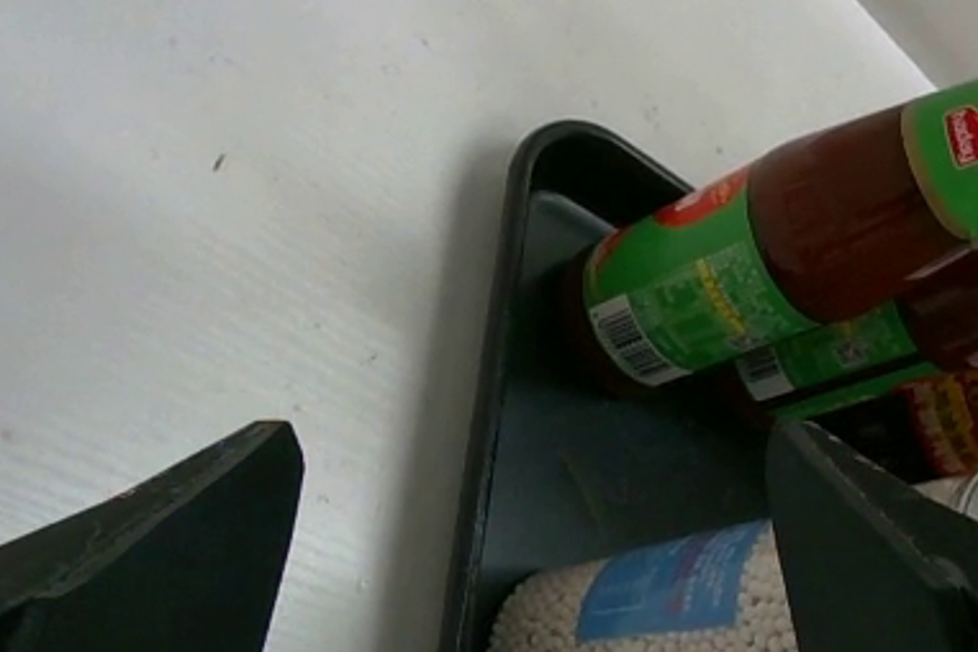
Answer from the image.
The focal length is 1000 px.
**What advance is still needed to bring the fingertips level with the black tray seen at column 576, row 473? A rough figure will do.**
3 inches.

